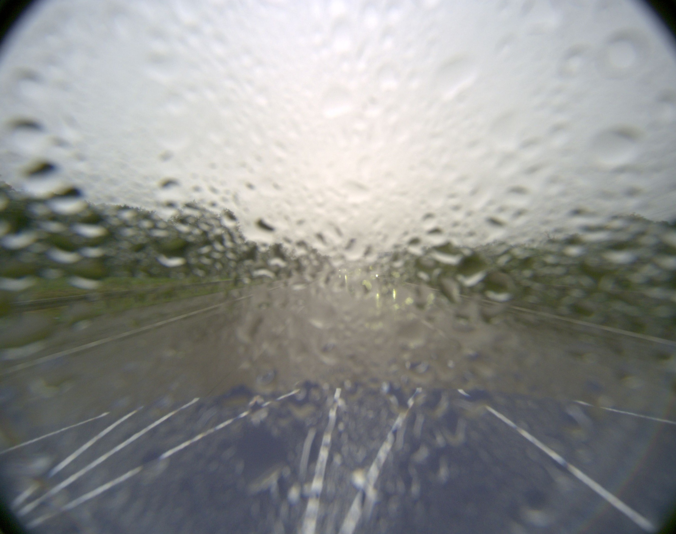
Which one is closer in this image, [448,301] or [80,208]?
[448,301]

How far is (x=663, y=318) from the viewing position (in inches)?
199

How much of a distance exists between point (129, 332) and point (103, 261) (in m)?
69.0

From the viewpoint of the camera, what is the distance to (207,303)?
1202 cm

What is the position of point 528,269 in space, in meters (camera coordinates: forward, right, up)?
(10.80, 8.62, 0.00)

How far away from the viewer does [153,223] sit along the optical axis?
5939 centimetres

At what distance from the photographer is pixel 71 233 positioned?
52193mm

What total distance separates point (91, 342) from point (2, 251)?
170ft

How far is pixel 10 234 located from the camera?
3364 cm

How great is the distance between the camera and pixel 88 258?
5465 centimetres

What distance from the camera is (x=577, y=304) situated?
6.84m

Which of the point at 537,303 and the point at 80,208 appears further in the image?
the point at 80,208

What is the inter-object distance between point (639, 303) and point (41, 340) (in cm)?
1483

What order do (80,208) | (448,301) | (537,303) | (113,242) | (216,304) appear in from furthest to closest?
(113,242), (80,208), (448,301), (216,304), (537,303)

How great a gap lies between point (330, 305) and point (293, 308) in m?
2.25

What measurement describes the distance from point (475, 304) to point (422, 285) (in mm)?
7517

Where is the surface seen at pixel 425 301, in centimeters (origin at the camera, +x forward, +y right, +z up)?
(1058, 386, -144)

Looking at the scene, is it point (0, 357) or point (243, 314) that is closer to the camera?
point (0, 357)

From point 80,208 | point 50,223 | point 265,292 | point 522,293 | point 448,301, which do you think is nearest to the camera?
point 522,293

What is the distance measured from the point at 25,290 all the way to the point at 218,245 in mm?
36392

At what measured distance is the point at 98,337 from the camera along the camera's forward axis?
6.25 m

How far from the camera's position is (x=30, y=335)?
6.72 meters

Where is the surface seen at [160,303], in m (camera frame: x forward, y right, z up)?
(12.12, -9.13, -1.71)
